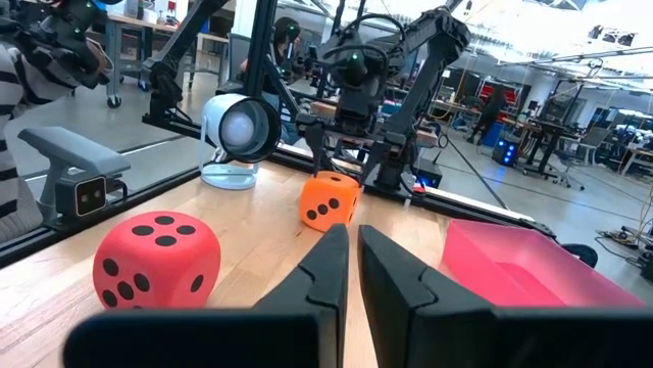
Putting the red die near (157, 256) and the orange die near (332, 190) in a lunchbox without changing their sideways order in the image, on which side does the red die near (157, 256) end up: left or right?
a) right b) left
b

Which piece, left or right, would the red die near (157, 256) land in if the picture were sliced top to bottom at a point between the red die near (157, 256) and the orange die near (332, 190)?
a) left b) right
a

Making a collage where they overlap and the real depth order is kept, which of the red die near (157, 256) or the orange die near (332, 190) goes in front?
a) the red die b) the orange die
a

